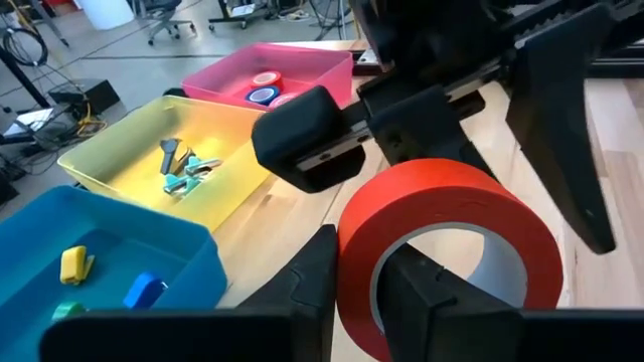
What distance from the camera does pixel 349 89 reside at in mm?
544

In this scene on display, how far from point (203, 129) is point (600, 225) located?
0.522 metres

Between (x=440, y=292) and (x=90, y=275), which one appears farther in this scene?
(x=90, y=275)

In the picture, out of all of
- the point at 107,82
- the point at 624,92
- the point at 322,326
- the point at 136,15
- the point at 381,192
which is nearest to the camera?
the point at 322,326

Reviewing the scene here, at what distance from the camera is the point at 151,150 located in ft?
1.733

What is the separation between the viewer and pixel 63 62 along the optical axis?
3549 millimetres

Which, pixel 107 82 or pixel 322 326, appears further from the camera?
pixel 107 82

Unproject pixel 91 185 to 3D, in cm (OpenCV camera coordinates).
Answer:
(-28.9, 0.1, 39.9)

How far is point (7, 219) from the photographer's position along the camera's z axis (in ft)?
1.124

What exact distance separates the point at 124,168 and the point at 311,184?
0.443m

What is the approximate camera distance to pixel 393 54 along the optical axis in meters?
0.141

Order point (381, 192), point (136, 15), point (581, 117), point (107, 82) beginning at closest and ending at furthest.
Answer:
1. point (381, 192)
2. point (581, 117)
3. point (107, 82)
4. point (136, 15)

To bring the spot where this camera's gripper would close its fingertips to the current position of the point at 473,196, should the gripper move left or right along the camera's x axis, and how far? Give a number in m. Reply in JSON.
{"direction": "right", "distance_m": 0.026}

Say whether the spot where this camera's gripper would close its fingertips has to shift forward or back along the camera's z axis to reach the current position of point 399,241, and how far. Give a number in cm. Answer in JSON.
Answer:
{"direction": "back", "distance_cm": 2.6}

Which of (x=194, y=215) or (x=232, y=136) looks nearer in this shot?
(x=194, y=215)

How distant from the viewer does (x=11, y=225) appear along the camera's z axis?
346mm

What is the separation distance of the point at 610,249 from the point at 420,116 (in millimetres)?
78

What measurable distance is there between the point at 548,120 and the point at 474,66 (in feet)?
0.125

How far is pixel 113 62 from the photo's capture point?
3458mm

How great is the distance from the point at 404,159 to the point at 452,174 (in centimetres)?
6.0

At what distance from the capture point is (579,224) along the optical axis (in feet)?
0.368

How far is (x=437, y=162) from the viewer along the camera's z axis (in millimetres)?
94

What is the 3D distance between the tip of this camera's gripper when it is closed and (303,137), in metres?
0.051

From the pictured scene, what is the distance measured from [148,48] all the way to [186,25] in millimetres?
572

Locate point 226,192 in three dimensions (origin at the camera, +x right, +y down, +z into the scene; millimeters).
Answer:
(-110, 9, 367)

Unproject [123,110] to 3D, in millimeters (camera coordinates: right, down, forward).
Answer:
(-1647, -609, 2639)

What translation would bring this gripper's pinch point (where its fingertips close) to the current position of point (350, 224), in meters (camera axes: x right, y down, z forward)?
(-0.003, -0.008, -0.022)
